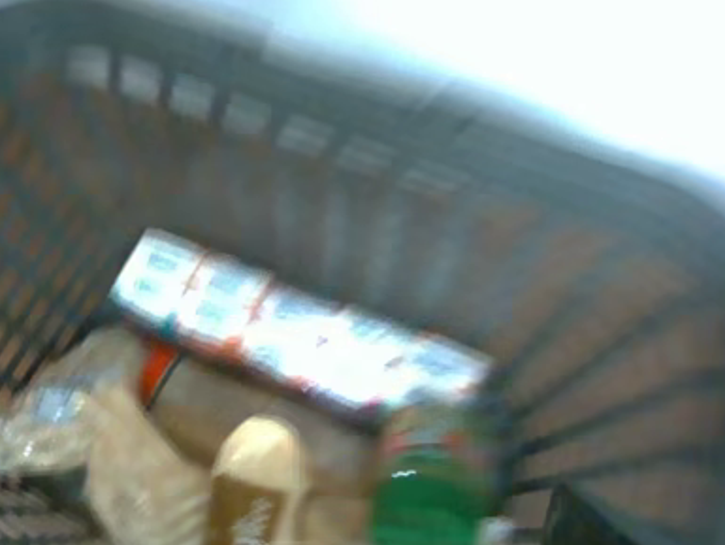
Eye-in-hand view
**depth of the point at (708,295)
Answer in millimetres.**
282 millimetres

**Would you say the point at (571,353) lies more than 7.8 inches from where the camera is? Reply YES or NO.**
YES

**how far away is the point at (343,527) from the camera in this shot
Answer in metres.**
0.390 metres

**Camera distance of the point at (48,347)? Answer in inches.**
17.9 inches

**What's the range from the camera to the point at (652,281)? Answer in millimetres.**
308 millimetres

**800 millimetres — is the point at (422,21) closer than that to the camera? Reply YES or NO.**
YES

